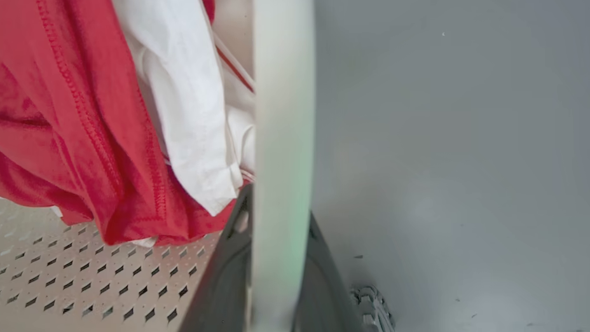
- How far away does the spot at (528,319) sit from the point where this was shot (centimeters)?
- Roughly 26.5 cm from the viewpoint.
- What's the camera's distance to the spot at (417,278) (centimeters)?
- It's roughly 26.1 cm from the lens.
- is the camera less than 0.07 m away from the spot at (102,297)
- No.
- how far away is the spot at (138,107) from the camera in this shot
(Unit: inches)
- Close to 5.7 in.
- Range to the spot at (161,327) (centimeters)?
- It's roughly 16.1 cm from the lens.
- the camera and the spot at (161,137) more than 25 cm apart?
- No.
